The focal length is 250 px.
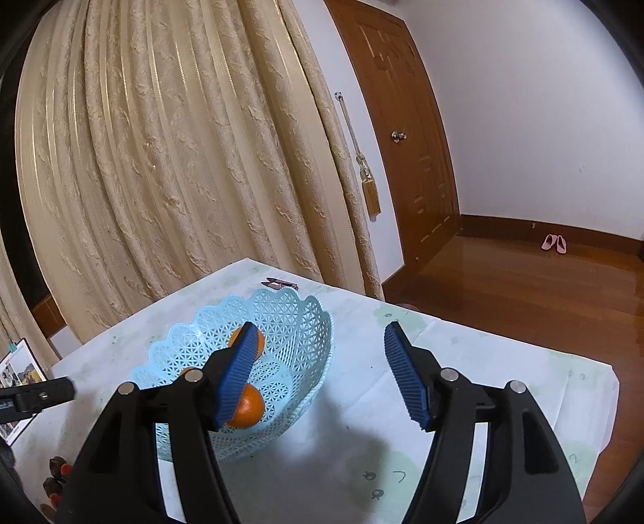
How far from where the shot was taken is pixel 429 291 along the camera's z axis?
4.916ft

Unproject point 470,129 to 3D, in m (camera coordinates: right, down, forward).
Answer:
(1.276, -1.134, 1.581)

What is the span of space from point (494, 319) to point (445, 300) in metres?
0.34

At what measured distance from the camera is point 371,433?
0.14 m

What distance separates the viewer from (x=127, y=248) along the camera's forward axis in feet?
2.00

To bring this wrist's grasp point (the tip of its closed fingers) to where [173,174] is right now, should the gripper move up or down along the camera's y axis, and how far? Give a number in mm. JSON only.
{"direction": "up", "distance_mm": 291}

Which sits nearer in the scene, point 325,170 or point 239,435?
point 239,435

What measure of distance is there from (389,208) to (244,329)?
54.83 inches

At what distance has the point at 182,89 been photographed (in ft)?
1.96

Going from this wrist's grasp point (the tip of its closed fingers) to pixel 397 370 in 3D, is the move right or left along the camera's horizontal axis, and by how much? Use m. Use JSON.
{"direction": "right", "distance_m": 0.031}

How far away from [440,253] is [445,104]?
1.34 m

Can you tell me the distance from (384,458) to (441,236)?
79.00 inches

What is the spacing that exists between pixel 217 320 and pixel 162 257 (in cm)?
57.4

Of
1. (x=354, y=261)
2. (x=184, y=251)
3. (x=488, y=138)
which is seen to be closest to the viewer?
(x=184, y=251)

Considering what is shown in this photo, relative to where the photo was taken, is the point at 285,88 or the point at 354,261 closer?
the point at 285,88

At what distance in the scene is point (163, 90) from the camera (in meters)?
0.55

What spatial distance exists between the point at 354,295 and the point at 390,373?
0.14 m

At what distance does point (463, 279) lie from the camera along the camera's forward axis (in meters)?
1.48

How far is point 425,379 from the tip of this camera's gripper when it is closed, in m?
0.07

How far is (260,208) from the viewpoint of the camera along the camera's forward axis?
816 millimetres

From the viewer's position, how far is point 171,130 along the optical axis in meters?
0.62

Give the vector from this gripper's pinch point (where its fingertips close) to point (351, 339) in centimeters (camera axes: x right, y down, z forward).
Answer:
(3.1, 4.0, 11.2)

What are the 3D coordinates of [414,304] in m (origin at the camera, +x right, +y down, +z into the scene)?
(0.585, 0.244, 1.431)

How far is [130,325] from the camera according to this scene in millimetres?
406

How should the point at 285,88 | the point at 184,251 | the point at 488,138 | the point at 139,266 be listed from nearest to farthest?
the point at 139,266 → the point at 184,251 → the point at 285,88 → the point at 488,138

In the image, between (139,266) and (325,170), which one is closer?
(139,266)

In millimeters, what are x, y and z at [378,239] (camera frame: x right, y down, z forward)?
(328, -139, 1349)
